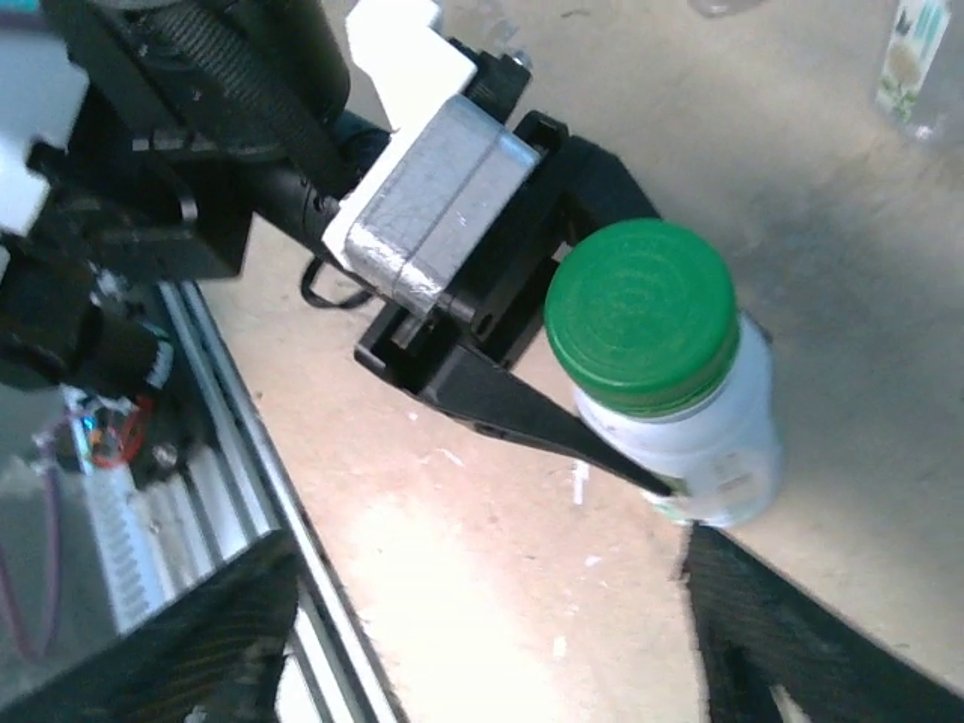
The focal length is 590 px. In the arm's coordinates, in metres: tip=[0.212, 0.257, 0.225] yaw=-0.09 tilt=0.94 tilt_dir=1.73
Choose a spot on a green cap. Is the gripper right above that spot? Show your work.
Green cap: at (640, 318)
Where the gripper would land: (644, 598)
Gap right in the image ≈ 0.028 m
Gap up in the image ≈ 0.046 m
Image right, in the arm's axes = (cos(yaw), sin(yaw)) = (cos(-0.09), sin(-0.09)) = (0.996, -0.090)
Image up, in the arm's axes = (-sin(yaw), cos(yaw)) = (0.090, 0.996)
Move = gap right × image right + gap up × image up = 0.028 × (0.996, -0.090) + 0.046 × (0.090, 0.996) = (0.032, 0.043) m
Goal = tip + move = (0.212, 0.257) + (0.032, 0.043) = (0.244, 0.300) m
Length of the move = √(0.032² + 0.043²) = 0.054 m
Lined up (within 0.02 m)? 0.054 ≥ 0.02, so no
